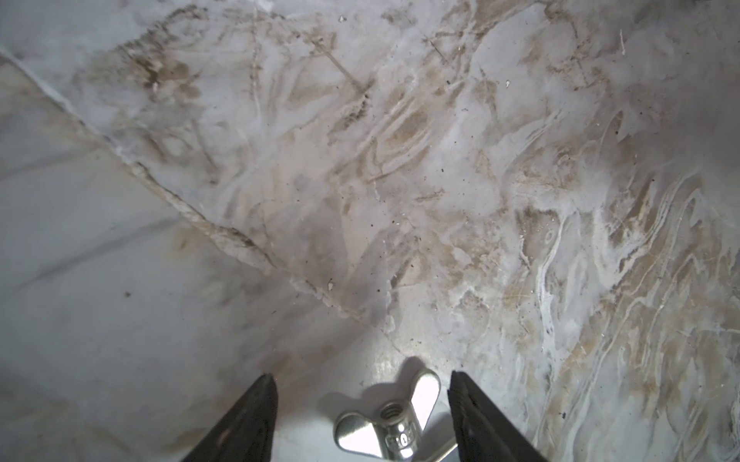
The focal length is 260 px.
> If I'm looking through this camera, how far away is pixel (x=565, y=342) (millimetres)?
163 millimetres
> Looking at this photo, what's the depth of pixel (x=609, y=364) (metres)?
0.172 metres
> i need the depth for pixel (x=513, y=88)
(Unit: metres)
0.159 metres
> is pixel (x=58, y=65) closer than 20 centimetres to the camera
yes
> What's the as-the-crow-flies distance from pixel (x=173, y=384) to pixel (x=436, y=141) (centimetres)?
16.4 centimetres
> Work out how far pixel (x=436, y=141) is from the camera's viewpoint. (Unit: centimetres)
14.3 centimetres
